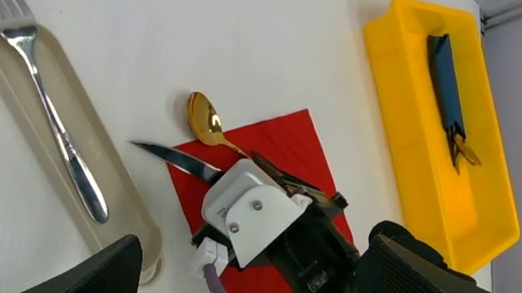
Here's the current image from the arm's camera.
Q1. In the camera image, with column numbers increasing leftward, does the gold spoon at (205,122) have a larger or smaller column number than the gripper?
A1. larger

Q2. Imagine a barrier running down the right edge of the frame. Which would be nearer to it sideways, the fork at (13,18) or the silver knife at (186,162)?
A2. the silver knife

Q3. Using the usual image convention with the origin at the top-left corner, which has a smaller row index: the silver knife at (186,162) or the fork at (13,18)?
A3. the fork

